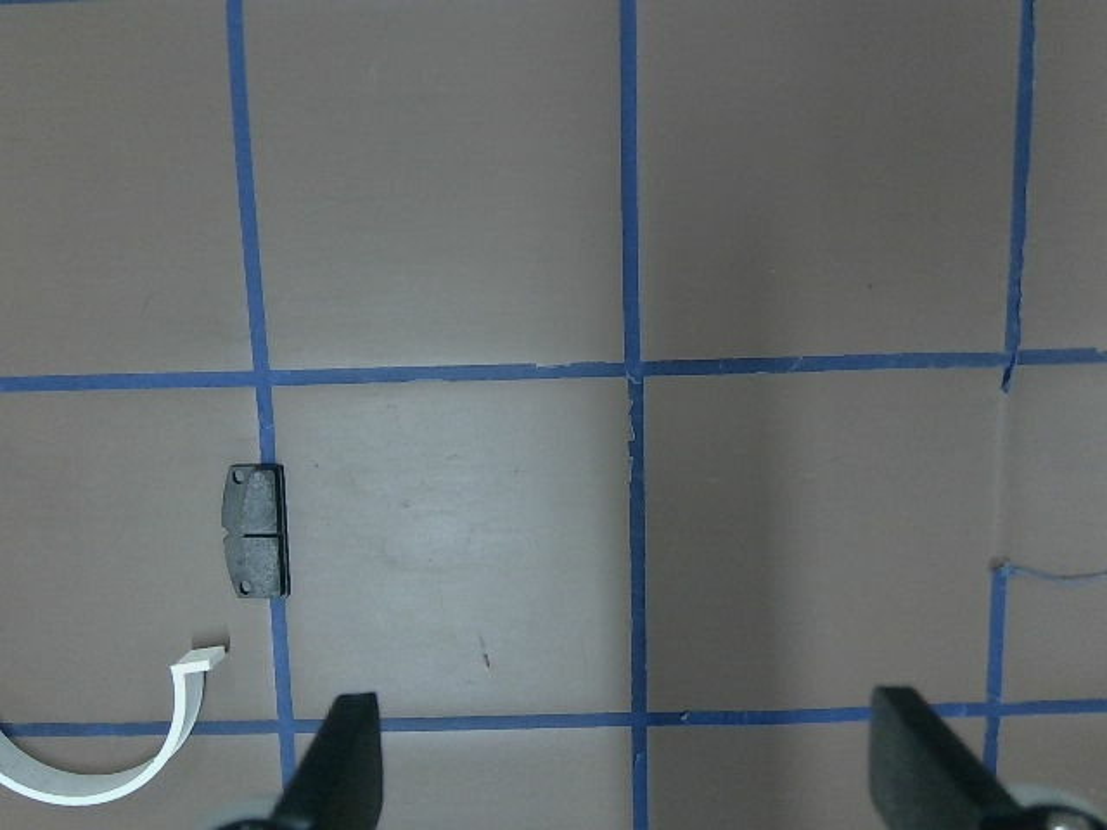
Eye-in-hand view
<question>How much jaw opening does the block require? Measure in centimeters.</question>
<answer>4.2 cm</answer>
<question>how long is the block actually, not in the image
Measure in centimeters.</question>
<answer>8.8 cm</answer>
